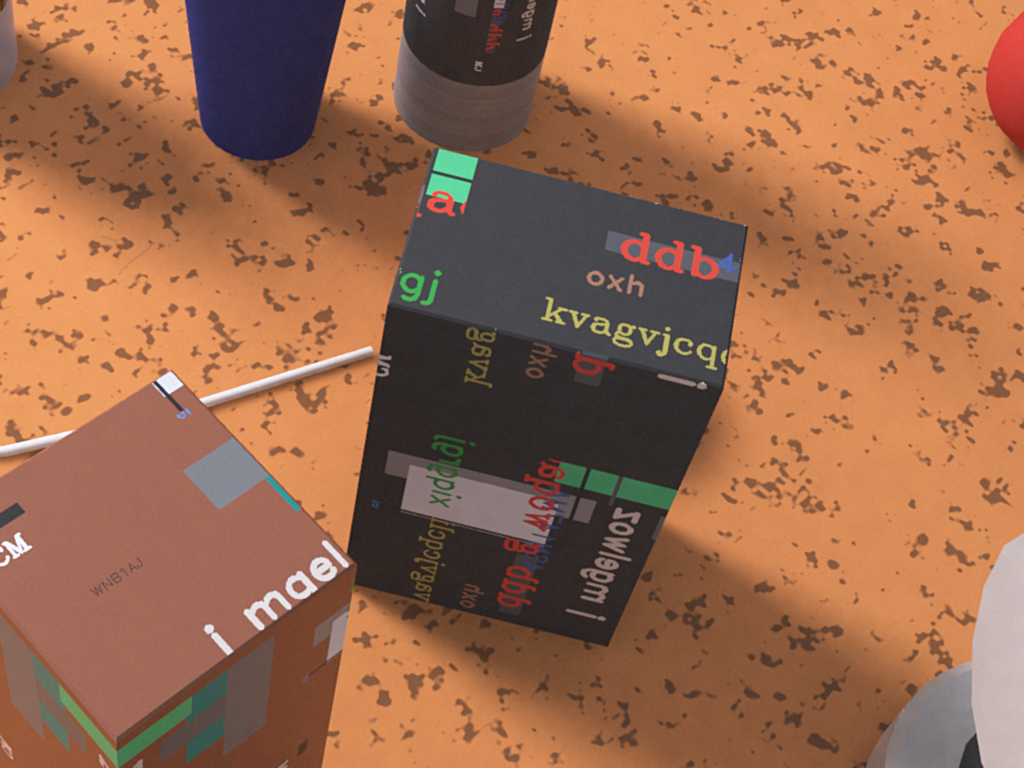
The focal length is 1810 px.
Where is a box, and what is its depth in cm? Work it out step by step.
Location: (539, 394)
Edges: (378, 362), (699, 442)
Size in pixels = √((699 − 378)² + (442 − 362)²) = 331 px
Physical size ≈ 9.7 cm
Distance from the camera = focal length × physical size / size in pixels = 1810 × 9.7 / 331 = 53.0 cm
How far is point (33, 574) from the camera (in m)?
0.413
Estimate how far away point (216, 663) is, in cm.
40.8
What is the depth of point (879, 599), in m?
0.671
